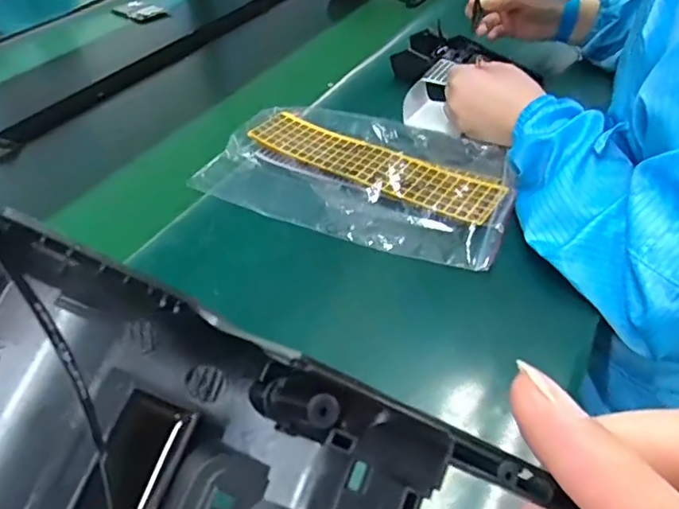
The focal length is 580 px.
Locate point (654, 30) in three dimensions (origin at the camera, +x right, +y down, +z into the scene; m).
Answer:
(0.216, -0.153, 0.394)

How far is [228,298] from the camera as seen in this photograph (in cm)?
46.0

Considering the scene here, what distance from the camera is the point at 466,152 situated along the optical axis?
586 mm

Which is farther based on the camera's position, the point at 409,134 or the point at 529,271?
the point at 409,134

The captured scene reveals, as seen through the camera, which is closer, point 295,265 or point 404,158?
point 295,265

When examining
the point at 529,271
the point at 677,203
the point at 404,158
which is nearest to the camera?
the point at 677,203

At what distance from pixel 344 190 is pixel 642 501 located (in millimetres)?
465

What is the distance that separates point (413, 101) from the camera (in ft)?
2.28

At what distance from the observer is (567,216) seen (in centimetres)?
44.8

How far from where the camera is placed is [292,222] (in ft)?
1.72

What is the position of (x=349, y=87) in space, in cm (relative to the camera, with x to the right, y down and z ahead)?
(1.2, -21.0, 72.2)

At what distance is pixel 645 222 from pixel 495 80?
228mm

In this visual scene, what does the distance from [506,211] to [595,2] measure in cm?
37.6

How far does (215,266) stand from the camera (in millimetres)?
484

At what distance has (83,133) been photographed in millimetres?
759

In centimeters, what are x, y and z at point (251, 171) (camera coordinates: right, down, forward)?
(-8.7, -8.3, 57.3)

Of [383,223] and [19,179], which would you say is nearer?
[383,223]

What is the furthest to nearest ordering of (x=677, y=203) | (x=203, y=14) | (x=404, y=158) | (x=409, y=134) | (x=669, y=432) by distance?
(x=203, y=14) → (x=409, y=134) → (x=404, y=158) → (x=677, y=203) → (x=669, y=432)

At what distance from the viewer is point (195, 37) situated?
0.96 metres

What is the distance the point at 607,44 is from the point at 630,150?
0.995ft

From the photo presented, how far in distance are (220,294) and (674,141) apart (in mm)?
345

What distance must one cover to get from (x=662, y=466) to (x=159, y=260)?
0.43 meters

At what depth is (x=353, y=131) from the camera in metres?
0.64
